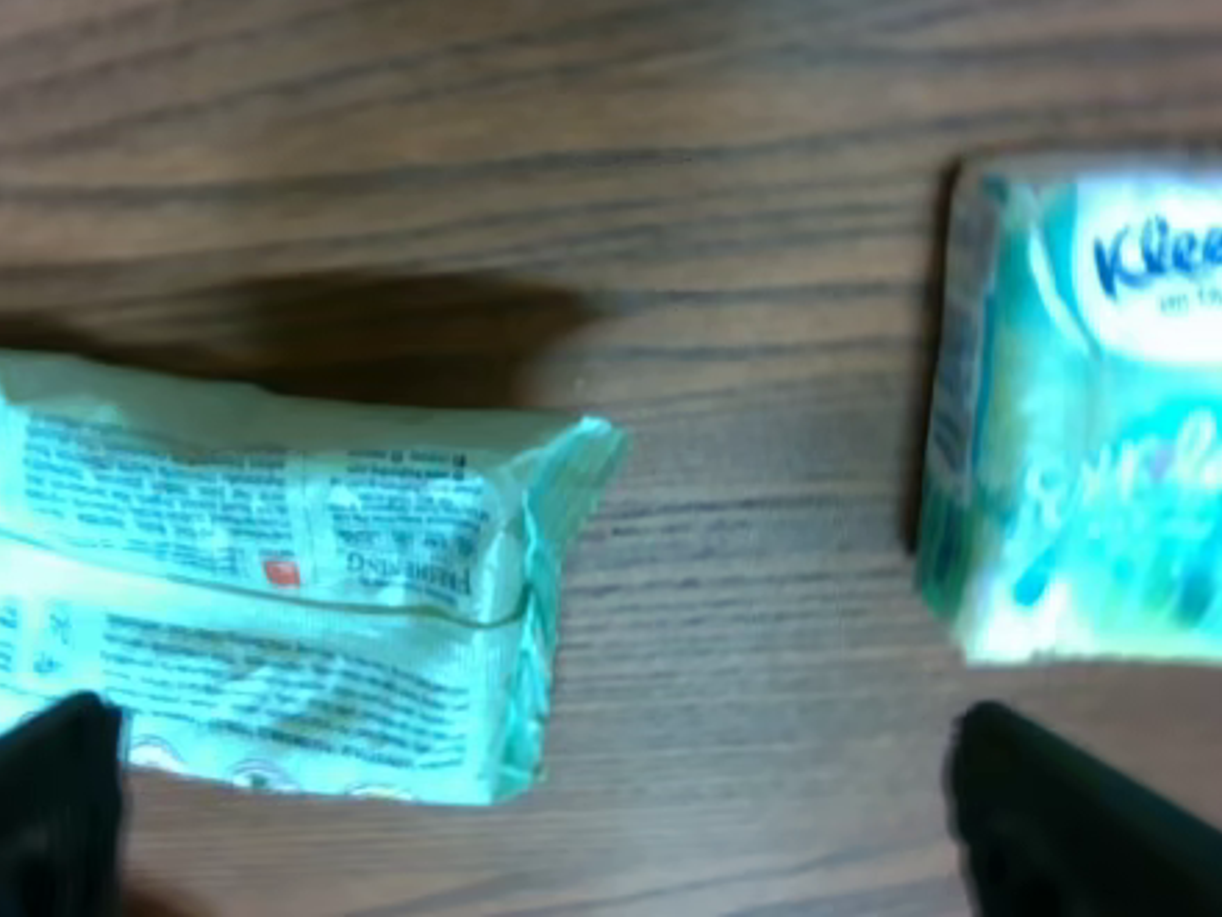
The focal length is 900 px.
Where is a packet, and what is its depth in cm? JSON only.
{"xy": [254, 559], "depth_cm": 13.2}
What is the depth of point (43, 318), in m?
0.148
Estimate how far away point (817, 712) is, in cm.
17.7
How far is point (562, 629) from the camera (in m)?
0.170
